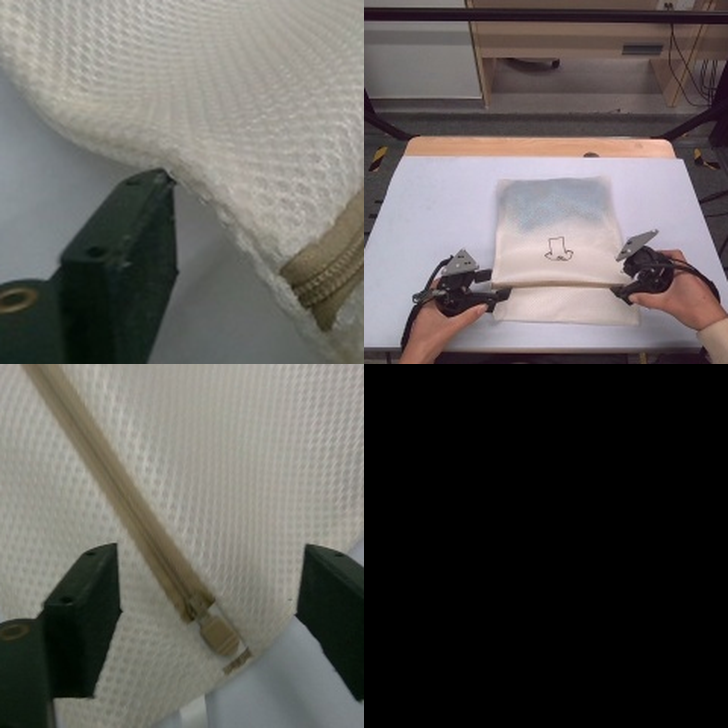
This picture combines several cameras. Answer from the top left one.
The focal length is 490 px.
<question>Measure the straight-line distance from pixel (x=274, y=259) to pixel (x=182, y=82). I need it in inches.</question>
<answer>2.8 in.</answer>
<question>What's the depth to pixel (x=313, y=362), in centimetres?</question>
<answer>12.3 cm.</answer>
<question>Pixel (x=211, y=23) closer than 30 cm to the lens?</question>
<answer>Yes.</answer>
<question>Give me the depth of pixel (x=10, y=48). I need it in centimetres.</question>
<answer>13.6 cm.</answer>
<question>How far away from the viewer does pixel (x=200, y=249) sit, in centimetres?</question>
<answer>12.6 cm.</answer>
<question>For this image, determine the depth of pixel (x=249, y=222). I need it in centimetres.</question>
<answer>9.3 cm.</answer>
